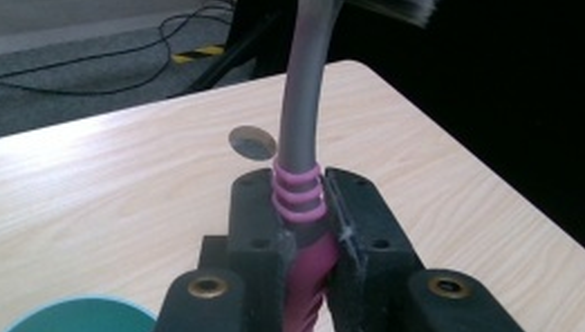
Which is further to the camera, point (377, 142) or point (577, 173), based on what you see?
point (577, 173)

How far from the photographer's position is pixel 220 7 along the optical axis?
2.09 m

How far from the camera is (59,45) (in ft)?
5.12

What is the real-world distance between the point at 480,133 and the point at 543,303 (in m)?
0.52

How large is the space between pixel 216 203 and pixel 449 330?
0.35 metres

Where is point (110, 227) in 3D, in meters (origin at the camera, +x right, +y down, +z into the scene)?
(-0.138, 0.047, 0.357)

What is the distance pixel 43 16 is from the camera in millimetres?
1627

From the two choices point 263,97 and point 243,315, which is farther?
point 263,97

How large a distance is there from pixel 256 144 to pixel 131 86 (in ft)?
3.90

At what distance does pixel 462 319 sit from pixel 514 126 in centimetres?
89.6

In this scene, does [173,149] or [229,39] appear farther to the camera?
[229,39]

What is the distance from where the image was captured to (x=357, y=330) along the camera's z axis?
0.08 m

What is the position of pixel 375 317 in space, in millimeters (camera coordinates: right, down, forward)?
(13, 25, 80)

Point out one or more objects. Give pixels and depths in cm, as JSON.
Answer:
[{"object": "brush handle", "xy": [301, 97], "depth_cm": 8.4}]

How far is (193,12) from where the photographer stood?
2.00m

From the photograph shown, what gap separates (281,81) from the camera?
573mm

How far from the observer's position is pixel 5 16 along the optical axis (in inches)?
61.25

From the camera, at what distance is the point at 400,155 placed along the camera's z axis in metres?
0.54
